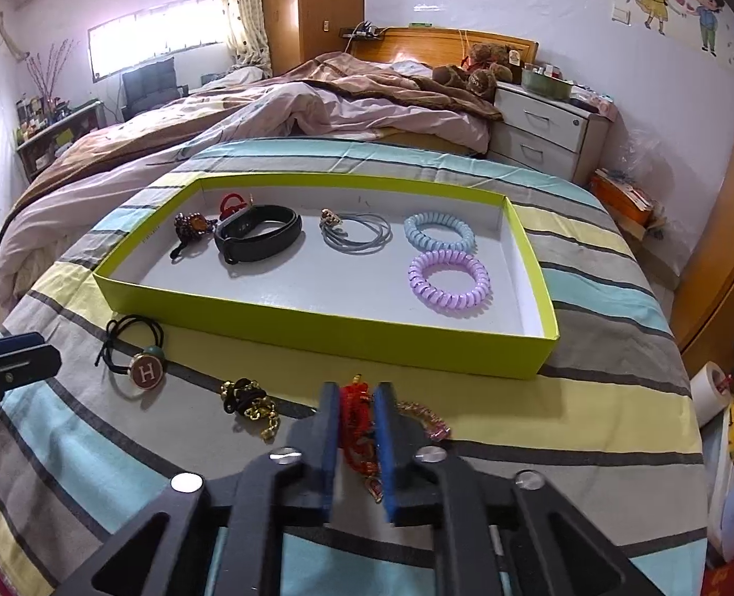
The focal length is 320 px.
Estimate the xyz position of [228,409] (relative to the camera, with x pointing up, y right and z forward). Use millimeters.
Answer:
(-50, -63, 131)

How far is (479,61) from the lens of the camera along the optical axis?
1111 mm

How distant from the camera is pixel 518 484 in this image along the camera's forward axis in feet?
0.203

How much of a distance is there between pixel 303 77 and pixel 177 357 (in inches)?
86.63

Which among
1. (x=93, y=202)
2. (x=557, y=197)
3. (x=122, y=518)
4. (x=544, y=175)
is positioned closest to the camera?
(x=122, y=518)

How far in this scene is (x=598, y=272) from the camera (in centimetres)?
22.4

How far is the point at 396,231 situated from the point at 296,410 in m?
0.154

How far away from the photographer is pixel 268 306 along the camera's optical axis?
0.141 meters

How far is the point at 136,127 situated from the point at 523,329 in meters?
1.623

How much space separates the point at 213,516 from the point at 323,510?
0.027m

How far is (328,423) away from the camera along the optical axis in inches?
3.56

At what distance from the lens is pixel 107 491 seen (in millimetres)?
95

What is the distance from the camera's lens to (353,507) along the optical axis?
10.8 cm

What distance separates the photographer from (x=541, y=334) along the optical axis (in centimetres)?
14.7

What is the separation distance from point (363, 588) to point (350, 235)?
21.8 centimetres

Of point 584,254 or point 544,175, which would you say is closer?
point 584,254

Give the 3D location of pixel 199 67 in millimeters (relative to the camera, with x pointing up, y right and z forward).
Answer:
(2015, -1407, 1975)

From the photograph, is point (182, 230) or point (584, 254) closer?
point (182, 230)

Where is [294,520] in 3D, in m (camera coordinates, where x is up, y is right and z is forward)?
(-0.052, -0.017, 0.061)

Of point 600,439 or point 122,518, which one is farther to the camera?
point 600,439

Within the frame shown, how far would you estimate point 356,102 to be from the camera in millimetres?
897

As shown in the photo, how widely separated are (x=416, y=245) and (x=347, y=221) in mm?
61

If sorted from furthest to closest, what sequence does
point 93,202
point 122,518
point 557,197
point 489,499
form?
1. point 93,202
2. point 557,197
3. point 122,518
4. point 489,499
